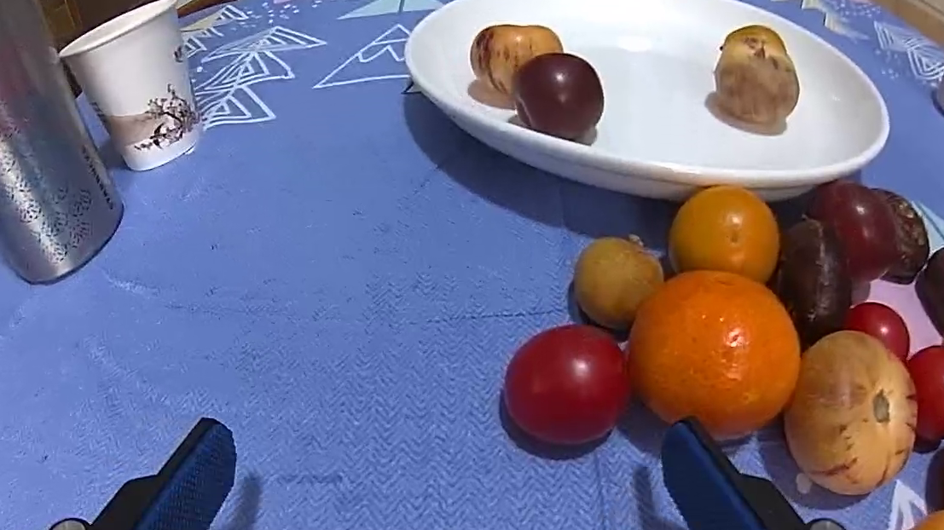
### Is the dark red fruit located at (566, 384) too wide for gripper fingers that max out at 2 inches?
No

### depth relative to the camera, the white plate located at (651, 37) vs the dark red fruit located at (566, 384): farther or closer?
Farther

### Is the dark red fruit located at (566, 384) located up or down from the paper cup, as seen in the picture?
Down

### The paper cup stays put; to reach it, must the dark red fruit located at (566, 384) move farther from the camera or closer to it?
Farther

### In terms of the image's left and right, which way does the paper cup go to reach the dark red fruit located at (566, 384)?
Right

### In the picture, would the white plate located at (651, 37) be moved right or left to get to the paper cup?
Left

